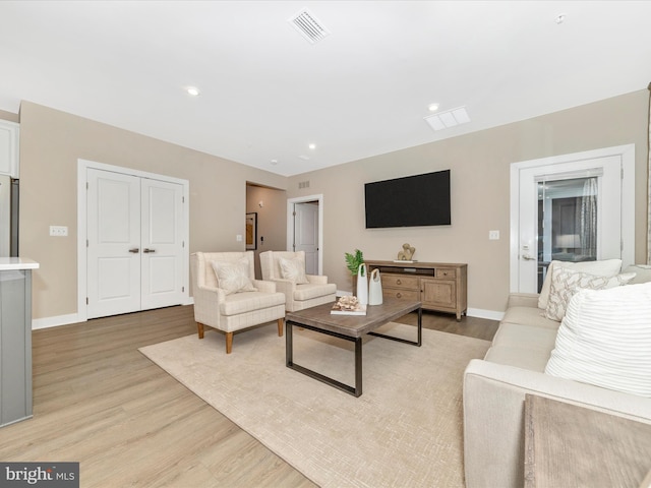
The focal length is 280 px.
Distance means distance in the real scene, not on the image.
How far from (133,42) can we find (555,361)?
3.28 meters

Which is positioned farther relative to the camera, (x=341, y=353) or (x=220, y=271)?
(x=220, y=271)

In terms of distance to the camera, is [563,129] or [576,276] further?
[563,129]

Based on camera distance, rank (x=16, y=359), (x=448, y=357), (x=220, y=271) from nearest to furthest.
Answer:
(x=16, y=359), (x=448, y=357), (x=220, y=271)

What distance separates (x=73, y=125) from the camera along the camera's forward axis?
3.45 meters

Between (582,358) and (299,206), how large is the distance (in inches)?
225

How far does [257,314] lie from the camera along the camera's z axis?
2.79 m

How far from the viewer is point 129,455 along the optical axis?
4.37ft

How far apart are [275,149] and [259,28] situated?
263 centimetres

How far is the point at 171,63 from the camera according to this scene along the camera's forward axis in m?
2.43

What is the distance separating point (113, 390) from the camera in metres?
1.91

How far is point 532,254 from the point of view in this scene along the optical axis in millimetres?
3480

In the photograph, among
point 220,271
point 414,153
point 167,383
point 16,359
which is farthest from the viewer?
point 414,153

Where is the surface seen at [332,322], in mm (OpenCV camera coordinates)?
(47, 564, 2012)

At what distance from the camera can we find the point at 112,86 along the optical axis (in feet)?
9.23

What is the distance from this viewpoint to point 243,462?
131cm

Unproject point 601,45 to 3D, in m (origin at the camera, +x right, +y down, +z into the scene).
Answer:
(2.15, -1.55, 2.19)

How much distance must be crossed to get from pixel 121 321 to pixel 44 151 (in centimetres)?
217

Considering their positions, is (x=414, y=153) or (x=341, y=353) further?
(x=414, y=153)

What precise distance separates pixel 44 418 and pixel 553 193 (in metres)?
4.95

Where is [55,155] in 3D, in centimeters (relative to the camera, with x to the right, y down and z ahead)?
(-320, -105, 333)

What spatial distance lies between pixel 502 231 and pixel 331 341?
2.65 metres

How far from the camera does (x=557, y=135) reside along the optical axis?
129 inches
